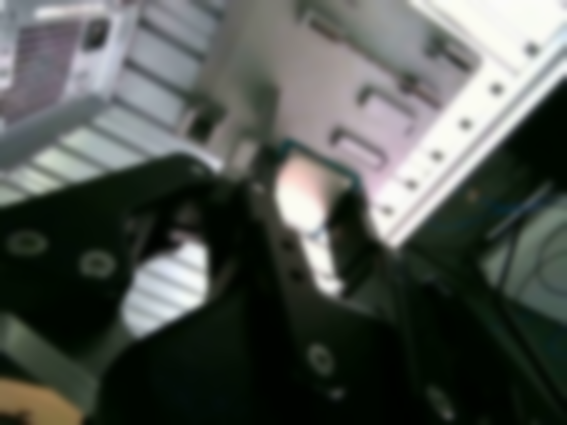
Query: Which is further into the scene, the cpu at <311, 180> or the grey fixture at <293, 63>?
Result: grey fixture
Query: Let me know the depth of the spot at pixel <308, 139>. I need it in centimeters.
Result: 35.1
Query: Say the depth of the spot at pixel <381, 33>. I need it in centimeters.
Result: 29.9
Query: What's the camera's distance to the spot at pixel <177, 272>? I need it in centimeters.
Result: 46.3
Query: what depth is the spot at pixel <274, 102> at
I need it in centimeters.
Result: 29.7
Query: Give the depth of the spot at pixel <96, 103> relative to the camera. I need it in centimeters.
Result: 32.6
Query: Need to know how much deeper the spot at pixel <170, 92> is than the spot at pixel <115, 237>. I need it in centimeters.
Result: 26.6
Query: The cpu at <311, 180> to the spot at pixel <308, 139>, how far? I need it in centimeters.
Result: 21.5
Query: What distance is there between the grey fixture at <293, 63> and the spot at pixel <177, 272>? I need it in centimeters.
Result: 30.1
